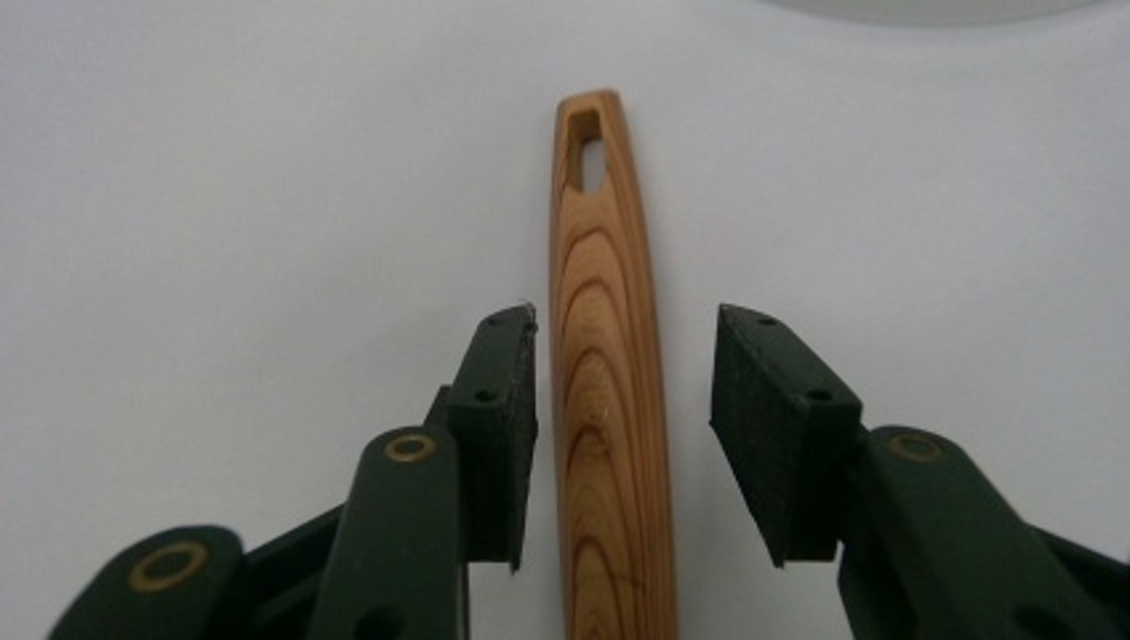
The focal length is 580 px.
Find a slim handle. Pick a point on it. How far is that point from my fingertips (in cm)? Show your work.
Where the fingertips would meet: at (614, 358), depth ~ 11.4 cm
Slim handle: at (611, 388), depth ~ 9.6 cm
Ahead = object depth - fingertip depth = 9.6 - 11.4 = -1.8 cm
Right of the fingertips ~ -0.2 cm
Down from the fingertips ~ 0.4 cm
Straight-line distance = sqrt(ahead**2 + right**2 + down**2) = sqrt((-1.8)**2 + (-0.2)**2 + 0.4**2) = 1.9 cm
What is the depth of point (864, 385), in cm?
12.3
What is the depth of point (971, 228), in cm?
12.9
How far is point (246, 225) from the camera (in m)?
0.147
